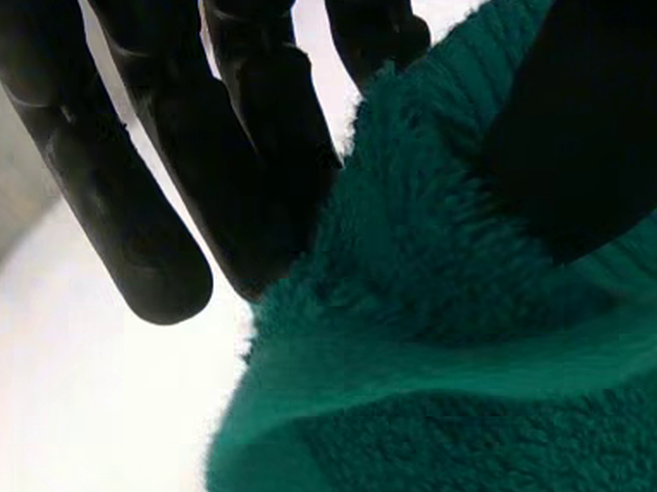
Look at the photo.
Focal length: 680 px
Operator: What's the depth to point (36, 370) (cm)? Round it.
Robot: From the viewpoint of this photo, point (36, 370) is 45 cm away.
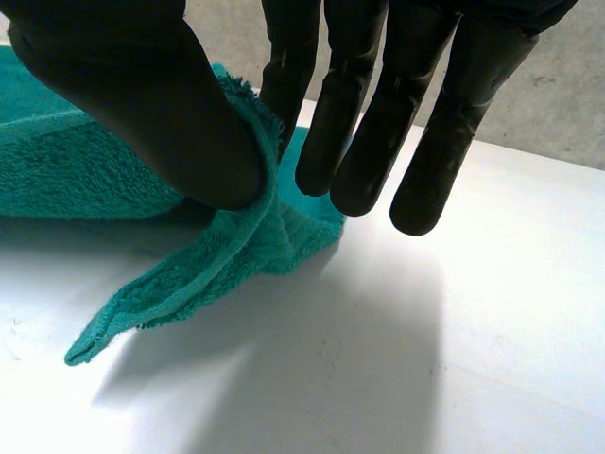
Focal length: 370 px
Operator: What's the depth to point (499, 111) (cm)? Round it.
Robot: From the viewpoint of this photo, point (499, 111) is 59 cm away.
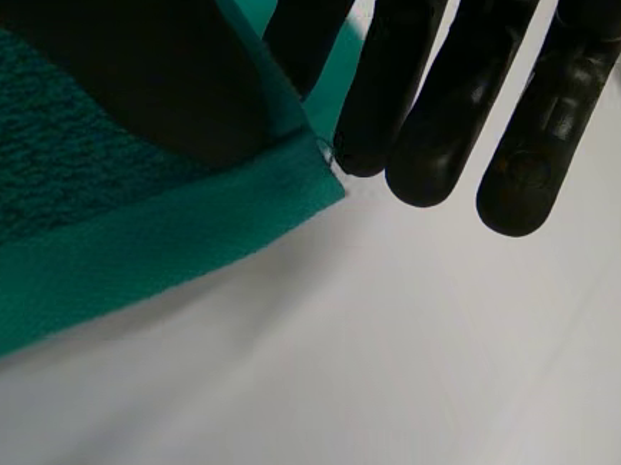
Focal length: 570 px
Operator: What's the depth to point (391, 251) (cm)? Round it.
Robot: From the viewpoint of this photo, point (391, 251) is 28 cm away.
